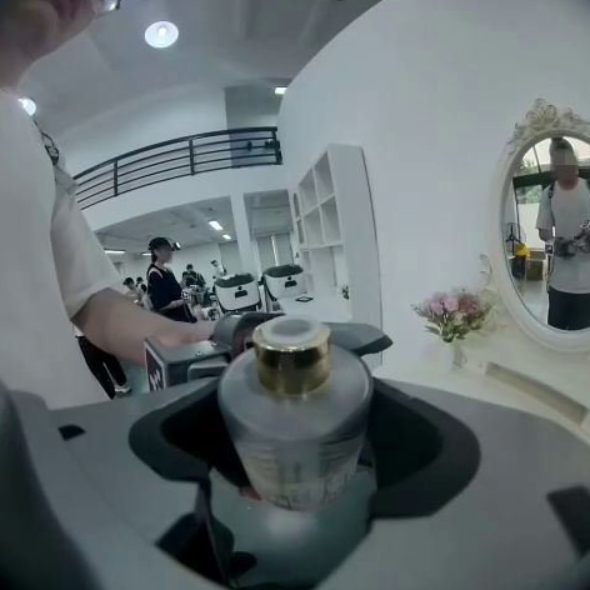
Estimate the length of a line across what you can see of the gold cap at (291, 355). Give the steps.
Real span ≈ 2.6 cm
Opposite edges: (256, 355), (329, 355)
Apparent span = 329 − 256 = 73 px
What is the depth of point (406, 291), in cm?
96.8
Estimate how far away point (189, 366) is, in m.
0.11
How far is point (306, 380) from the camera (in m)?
0.06
